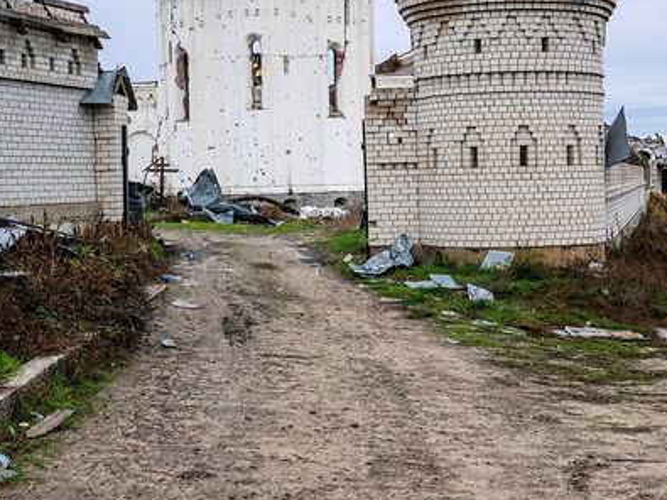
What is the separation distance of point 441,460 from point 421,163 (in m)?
10.2

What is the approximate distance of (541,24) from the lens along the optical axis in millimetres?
15566

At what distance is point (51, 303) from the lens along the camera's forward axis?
10.9 metres

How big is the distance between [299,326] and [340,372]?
2374 millimetres

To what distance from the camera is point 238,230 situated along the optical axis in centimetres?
2499

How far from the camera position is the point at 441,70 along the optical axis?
16.2 m

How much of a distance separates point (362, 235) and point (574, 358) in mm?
9902

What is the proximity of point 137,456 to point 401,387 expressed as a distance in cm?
315

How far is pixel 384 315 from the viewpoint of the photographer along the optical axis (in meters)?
13.6

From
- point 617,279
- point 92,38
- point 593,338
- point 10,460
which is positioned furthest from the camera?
point 92,38

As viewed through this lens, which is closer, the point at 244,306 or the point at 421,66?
the point at 244,306

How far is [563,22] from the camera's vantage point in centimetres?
1565

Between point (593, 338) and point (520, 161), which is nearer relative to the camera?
point (593, 338)

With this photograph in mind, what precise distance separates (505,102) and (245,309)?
19.6 ft

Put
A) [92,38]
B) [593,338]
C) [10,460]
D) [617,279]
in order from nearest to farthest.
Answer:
[10,460], [593,338], [617,279], [92,38]

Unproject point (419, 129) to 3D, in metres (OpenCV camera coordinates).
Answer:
(1.64, -2.27, 16.72)

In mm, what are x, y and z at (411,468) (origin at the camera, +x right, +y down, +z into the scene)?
(624, 1677, 7102)

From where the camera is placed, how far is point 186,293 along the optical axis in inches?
568

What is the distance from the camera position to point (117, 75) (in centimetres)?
1849

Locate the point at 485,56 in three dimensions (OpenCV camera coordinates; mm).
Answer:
(2723, -3444, 15691)

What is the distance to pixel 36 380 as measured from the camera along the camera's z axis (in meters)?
8.62

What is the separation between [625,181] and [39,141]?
42.5ft
